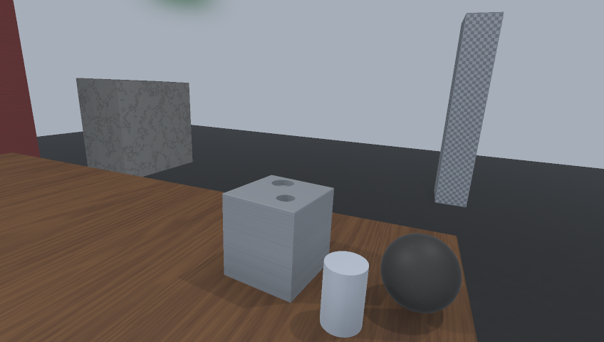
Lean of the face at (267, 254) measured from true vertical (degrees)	0 deg
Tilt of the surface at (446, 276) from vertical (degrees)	27 deg
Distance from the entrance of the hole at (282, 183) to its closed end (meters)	0.005 m
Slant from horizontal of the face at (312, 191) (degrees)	0 deg
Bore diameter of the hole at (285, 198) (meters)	0.015 m
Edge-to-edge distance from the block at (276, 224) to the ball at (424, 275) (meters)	0.053 m
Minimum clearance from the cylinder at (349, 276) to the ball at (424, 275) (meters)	0.020 m
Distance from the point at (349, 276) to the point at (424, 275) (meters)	0.054 m
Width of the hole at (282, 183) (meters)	0.020 m
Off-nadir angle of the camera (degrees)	75 deg
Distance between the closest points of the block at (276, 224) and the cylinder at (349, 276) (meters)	0.025 m
